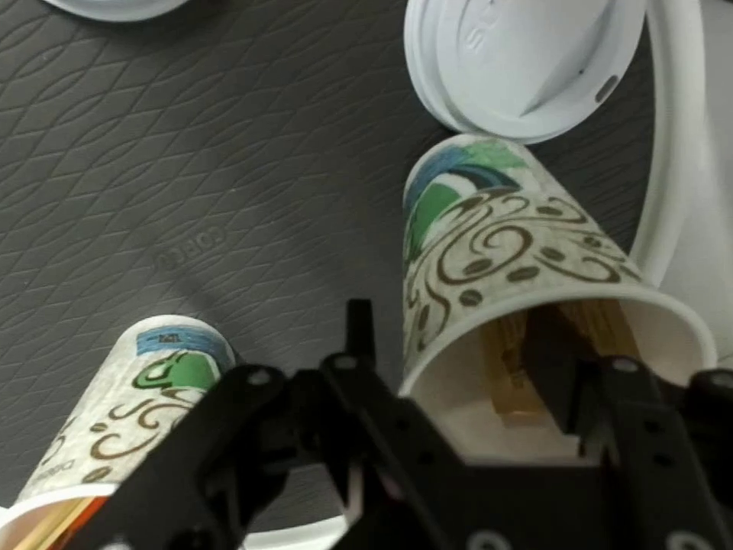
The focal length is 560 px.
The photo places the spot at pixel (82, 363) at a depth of 28 cm.
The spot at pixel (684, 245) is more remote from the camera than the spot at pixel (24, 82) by 10 cm.
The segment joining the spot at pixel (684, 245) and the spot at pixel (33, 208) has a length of 33 cm.
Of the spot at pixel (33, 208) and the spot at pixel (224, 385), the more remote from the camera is the spot at pixel (33, 208).
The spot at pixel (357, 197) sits 25 cm from the camera.
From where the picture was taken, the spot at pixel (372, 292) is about 28 cm away.
